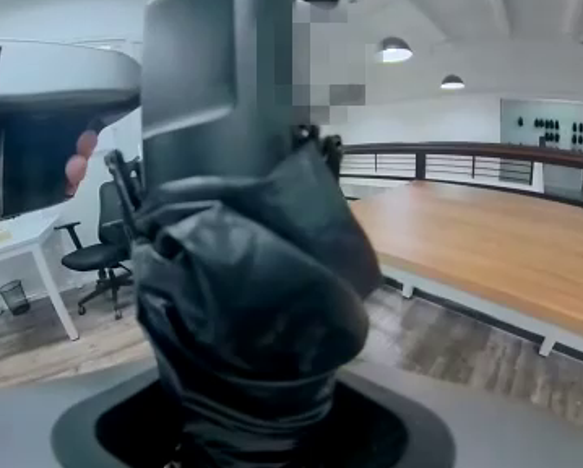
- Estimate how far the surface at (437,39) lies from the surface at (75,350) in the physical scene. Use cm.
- 611.2 cm
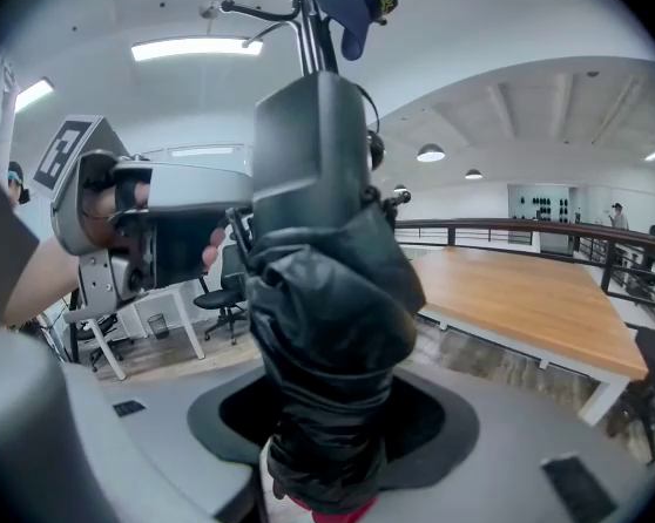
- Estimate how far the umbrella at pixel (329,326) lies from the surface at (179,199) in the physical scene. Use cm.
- 11.7 cm
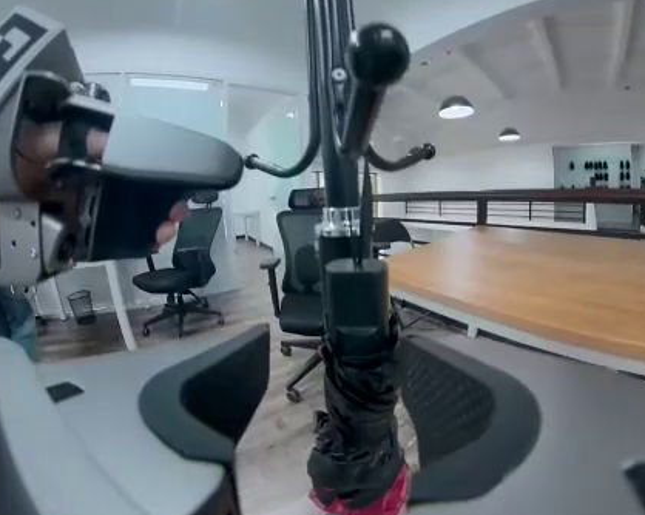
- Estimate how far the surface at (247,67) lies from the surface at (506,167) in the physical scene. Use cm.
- 563.6 cm
